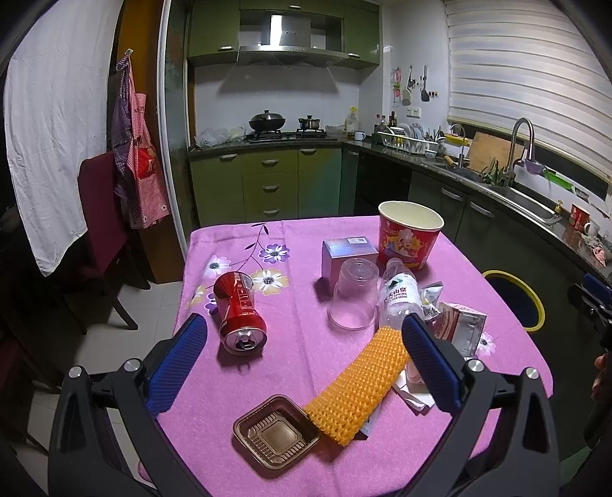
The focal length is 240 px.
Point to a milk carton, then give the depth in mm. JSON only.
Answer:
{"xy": [461, 328], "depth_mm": 202}

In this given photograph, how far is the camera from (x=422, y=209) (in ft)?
1.506

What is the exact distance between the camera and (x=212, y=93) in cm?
171.8

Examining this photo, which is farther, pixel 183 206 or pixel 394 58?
pixel 394 58

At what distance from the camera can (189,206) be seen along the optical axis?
5.187ft

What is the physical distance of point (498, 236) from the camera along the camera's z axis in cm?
69.8

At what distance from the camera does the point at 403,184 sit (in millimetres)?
1247

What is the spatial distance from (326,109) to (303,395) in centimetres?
250.0

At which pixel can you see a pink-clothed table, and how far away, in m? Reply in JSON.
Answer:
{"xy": [298, 306], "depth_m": 0.358}

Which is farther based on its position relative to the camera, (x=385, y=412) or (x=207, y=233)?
(x=207, y=233)

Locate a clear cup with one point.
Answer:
(354,295)

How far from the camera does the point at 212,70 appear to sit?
5.227 feet

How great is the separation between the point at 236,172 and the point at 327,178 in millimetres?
770

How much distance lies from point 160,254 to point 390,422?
152.2 cm

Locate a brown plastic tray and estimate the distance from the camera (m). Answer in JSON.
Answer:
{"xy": [275, 436], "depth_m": 0.186}

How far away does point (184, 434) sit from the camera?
17.3cm

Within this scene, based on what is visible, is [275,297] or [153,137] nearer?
[275,297]

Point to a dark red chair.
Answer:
(101, 221)

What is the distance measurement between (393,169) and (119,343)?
193.4 centimetres

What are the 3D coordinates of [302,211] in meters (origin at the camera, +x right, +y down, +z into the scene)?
(-0.007, -0.345, 2.064)

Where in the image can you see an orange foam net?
(359, 386)

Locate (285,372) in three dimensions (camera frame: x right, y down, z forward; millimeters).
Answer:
(-21, 148, 259)

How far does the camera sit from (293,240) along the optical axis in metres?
0.513
